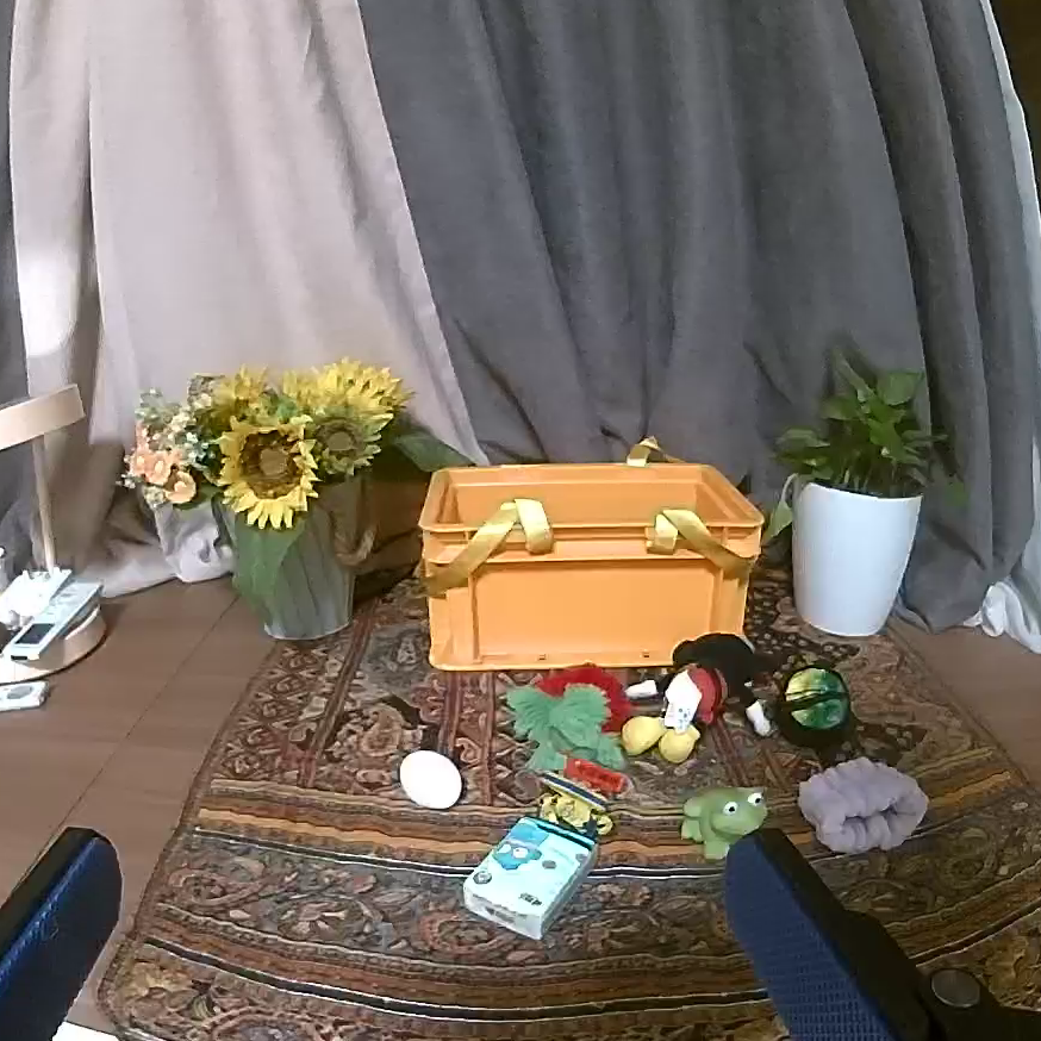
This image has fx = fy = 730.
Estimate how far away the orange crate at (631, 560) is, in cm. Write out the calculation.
Actual size: about 28.4 cm
Opposite edges: (423, 569), (753, 560)
Size in pixels = sqrt((753 - 423)^2 + (569 - 560)^2) = 330 px
Depth = focal length * actual size / size in pixels = 730 * 28.4 / 330 = 62.8 cm
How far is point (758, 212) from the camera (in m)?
0.66
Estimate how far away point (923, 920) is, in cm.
35.0
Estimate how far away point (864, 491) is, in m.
0.62
